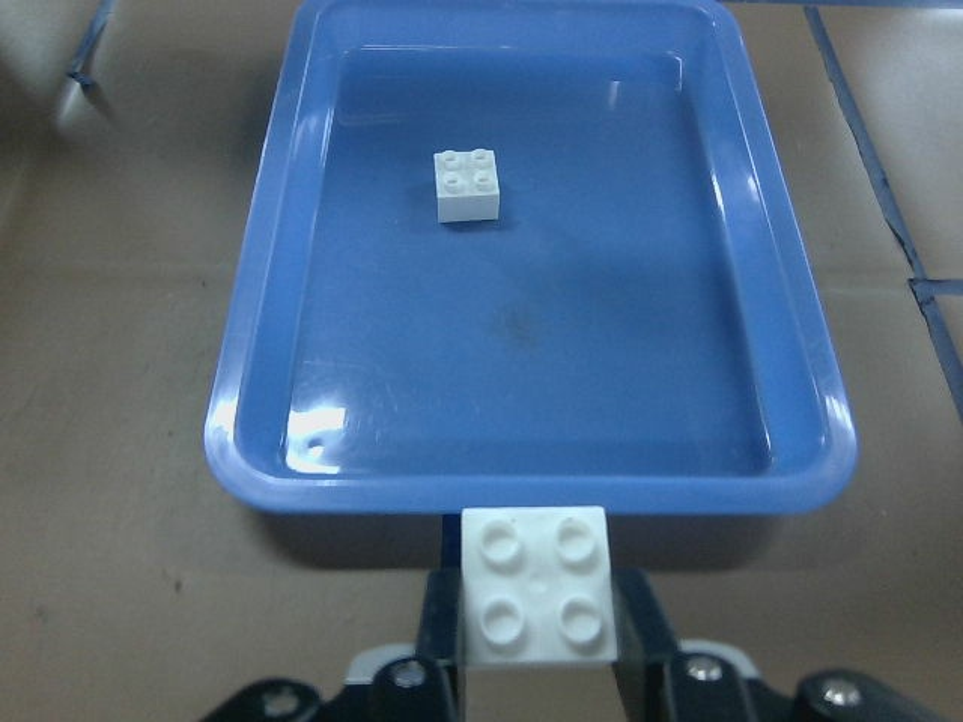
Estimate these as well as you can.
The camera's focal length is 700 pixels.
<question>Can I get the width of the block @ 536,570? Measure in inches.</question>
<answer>About 1.2 in.</answer>
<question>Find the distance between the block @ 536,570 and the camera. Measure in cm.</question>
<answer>About 14.6 cm.</answer>
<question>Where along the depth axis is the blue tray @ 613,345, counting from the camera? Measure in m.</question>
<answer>About 0.339 m.</answer>
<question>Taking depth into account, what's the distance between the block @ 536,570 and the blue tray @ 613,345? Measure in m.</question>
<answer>About 0.205 m.</answer>
